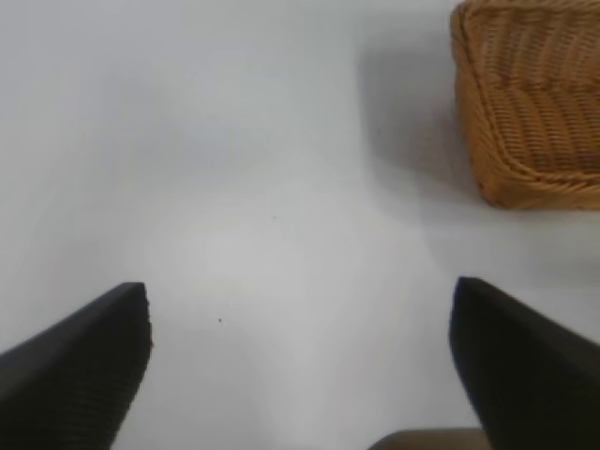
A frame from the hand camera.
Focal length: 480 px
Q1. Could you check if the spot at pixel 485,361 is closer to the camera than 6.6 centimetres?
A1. Nope.

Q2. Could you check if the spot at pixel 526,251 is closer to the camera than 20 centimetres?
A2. Nope.

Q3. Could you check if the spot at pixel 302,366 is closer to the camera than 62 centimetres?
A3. Yep.

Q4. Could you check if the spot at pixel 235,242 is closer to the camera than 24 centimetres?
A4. Nope.

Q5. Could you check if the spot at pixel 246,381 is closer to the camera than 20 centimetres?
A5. Nope.

